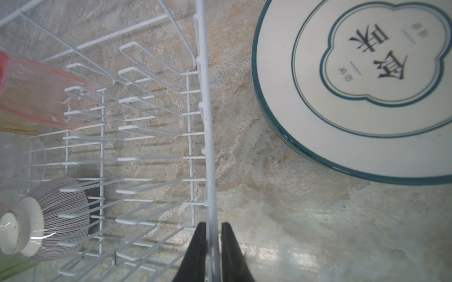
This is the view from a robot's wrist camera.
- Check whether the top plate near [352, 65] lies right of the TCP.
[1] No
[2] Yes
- 2
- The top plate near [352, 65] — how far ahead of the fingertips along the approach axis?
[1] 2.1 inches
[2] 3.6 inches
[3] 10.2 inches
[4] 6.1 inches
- 2
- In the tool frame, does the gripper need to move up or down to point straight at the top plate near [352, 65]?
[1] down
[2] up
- 2
